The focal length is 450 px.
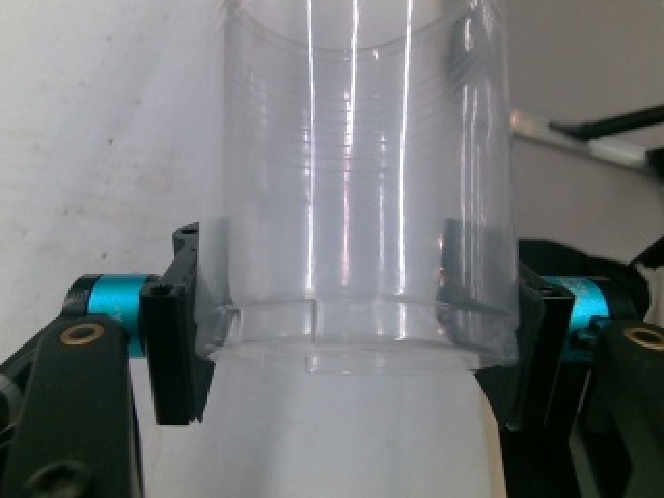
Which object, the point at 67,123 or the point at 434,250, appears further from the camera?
the point at 67,123

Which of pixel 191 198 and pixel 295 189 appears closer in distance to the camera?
pixel 295 189

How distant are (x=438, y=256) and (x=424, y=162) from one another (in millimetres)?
17

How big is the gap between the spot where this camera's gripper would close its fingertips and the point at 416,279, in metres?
0.04

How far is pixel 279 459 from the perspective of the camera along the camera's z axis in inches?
7.06

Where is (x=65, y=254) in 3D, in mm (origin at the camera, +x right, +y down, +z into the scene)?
(-122, 2, 195)

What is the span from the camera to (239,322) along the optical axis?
0.252ft

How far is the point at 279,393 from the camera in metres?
0.19

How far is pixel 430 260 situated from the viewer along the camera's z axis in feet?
0.26

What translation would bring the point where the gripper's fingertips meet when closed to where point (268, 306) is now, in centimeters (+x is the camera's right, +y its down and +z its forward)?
(-1.1, 0.2, -3.7)

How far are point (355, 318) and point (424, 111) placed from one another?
39 mm

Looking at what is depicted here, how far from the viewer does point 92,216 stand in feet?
0.68

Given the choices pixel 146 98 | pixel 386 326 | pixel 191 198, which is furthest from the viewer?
pixel 146 98

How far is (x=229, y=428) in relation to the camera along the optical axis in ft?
0.59

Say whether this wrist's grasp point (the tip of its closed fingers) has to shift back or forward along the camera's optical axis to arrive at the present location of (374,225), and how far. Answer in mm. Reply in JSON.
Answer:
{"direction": "back", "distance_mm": 34}

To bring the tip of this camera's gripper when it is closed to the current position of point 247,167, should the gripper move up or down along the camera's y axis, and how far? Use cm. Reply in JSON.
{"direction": "up", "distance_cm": 2.3}

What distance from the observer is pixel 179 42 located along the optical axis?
282 mm

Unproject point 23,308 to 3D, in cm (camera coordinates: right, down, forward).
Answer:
(-13.1, 2.5, 18.0)

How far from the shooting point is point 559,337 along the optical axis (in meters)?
0.09

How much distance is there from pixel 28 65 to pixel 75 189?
94mm

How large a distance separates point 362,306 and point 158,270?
0.15m

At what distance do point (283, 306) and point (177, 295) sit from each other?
0.02m

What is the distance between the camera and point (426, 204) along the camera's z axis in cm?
8.1

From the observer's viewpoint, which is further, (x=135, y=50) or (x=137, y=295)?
(x=135, y=50)

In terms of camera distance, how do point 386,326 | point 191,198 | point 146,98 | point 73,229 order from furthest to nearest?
point 146,98
point 191,198
point 73,229
point 386,326

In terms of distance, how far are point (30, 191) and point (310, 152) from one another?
18.9cm

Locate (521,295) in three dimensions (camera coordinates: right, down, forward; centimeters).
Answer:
(3.8, 0.9, 9.3)
